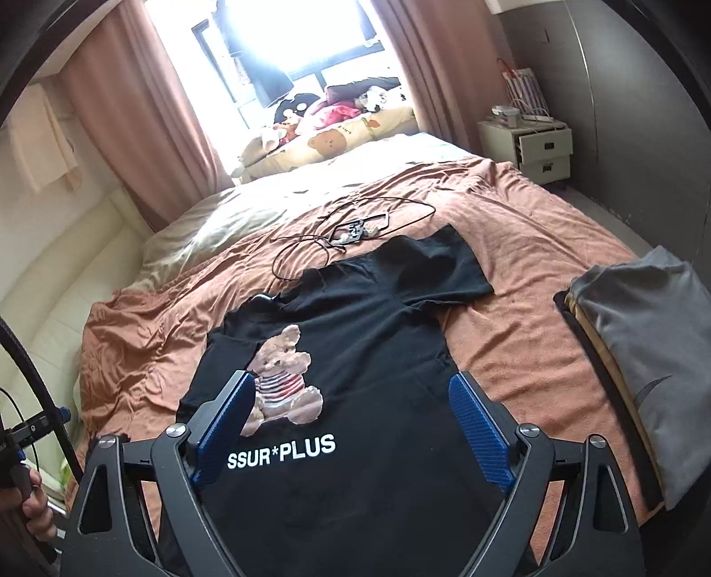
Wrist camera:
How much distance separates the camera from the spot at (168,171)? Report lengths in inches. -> 52.5 in.
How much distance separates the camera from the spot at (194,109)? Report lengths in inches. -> 44.5 in.
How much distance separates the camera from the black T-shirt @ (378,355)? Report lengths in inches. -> 17.8 in.
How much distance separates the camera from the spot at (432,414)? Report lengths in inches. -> 13.4 in.
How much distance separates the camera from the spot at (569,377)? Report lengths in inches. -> 11.1 in.
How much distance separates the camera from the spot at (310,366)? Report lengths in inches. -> 19.5 in.
